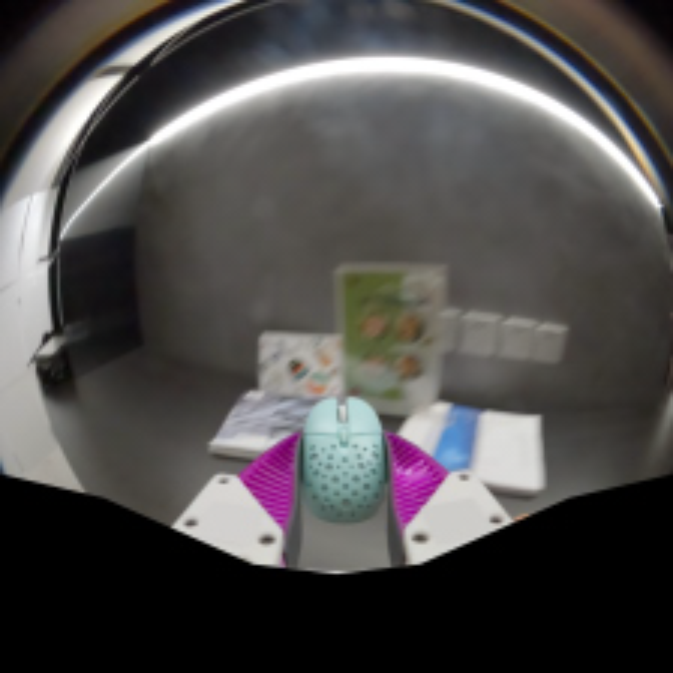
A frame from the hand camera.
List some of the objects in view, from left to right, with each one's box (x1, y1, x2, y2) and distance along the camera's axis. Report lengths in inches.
- white patterned box: [258, 330, 343, 397], 25.0 in
- green and white box: [336, 264, 448, 415], 20.2 in
- white wall socket: [439, 309, 463, 352], 21.4 in
- white wall socket: [460, 312, 502, 358], 20.8 in
- white wall socket: [499, 318, 538, 361], 19.8 in
- white wall socket: [532, 324, 568, 364], 18.6 in

